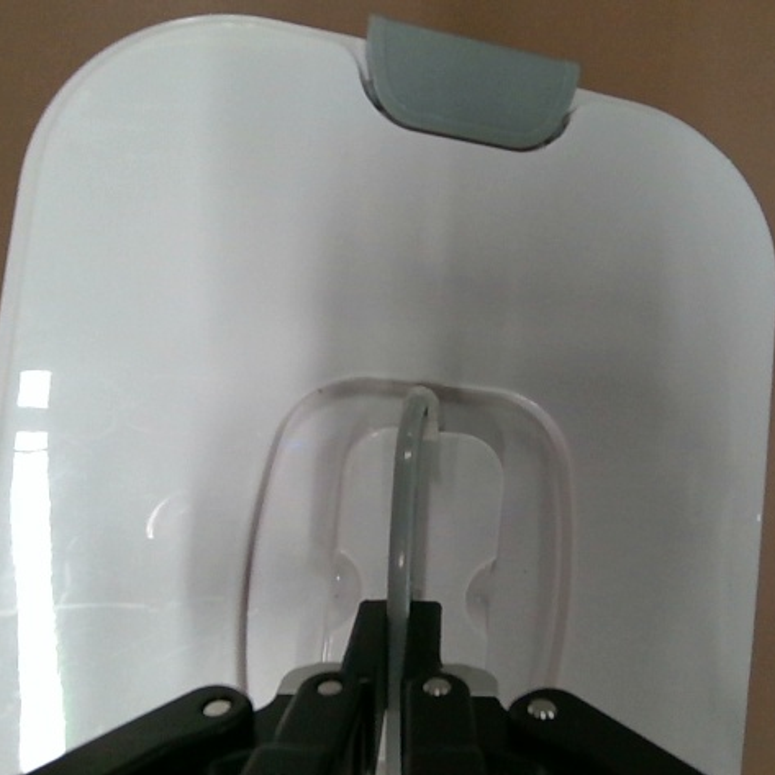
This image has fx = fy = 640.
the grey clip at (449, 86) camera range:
211 millimeters
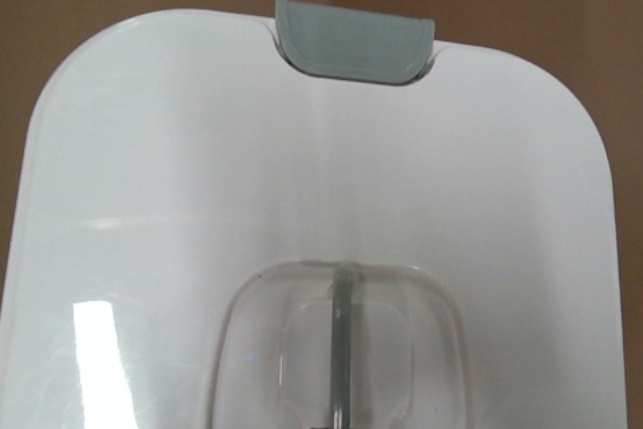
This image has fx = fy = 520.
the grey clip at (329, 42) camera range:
203 millimeters
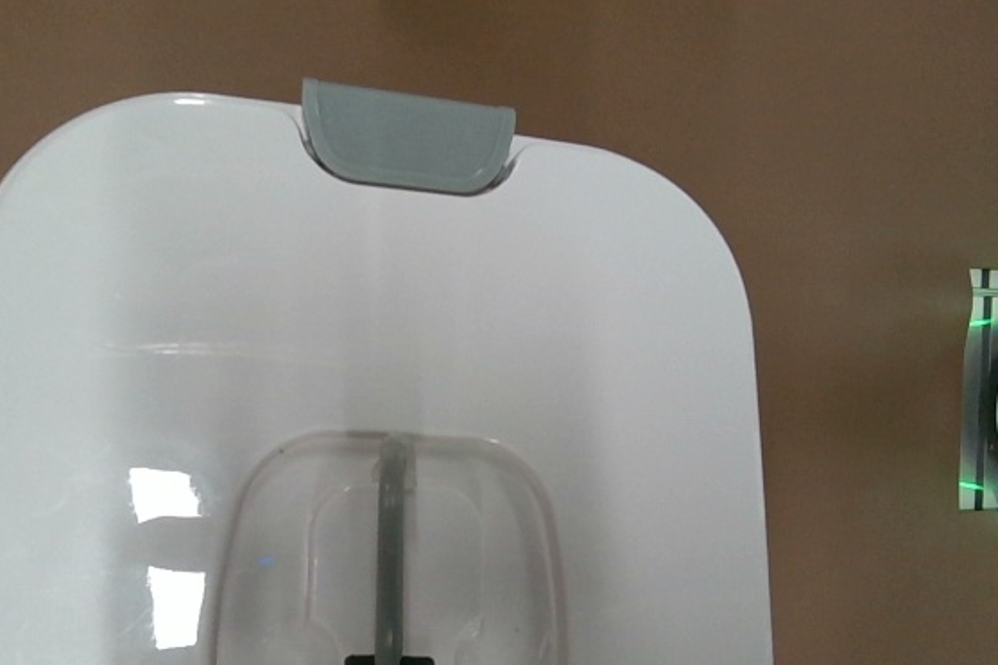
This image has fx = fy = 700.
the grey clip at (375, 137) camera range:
200 millimeters
